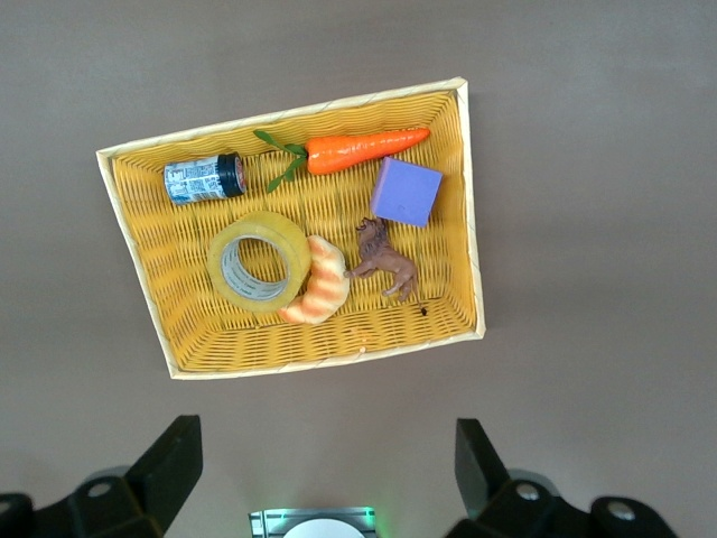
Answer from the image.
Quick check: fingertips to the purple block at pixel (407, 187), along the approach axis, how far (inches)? 12.4
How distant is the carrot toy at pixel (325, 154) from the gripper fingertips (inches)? 14.4
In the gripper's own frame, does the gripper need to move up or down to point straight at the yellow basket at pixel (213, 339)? down
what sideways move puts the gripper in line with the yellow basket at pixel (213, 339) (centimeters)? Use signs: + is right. -18.1
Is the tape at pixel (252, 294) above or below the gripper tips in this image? above
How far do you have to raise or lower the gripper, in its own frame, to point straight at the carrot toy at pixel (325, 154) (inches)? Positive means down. -5.9
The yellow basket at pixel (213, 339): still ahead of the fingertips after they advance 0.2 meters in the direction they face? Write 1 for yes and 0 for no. 1
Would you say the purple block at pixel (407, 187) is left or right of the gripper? right
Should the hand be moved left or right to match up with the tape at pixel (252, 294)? left
